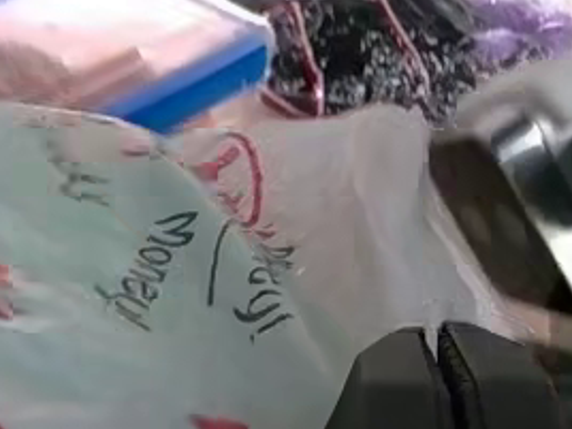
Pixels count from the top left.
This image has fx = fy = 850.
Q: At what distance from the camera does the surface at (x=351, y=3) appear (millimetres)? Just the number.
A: 482
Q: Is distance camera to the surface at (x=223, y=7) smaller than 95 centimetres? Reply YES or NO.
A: YES
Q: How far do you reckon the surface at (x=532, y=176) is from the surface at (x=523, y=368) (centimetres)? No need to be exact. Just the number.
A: 7
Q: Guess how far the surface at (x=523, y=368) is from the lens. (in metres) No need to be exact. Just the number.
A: 0.08
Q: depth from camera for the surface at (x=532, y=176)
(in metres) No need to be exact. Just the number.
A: 0.14
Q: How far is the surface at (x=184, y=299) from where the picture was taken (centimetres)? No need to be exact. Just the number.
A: 13
